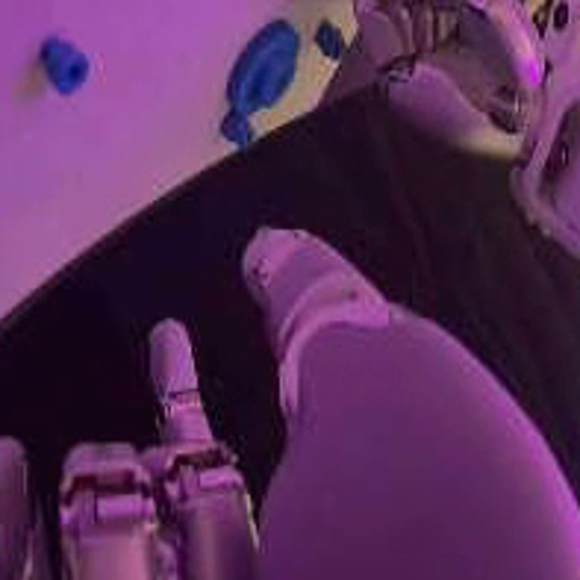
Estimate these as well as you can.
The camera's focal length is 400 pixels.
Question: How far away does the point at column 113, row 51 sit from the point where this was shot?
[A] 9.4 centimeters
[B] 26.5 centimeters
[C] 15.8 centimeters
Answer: C

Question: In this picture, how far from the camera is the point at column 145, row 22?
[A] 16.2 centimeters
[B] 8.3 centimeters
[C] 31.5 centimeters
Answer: A

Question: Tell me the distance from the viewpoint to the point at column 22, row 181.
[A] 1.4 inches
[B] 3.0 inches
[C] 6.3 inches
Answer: C

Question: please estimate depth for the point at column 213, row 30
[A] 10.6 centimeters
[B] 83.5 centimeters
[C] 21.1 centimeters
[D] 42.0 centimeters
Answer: C

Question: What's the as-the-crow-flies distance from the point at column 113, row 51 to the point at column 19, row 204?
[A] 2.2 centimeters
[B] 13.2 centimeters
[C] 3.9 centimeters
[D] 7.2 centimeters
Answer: D

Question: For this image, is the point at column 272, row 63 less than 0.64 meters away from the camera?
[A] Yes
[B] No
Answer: A

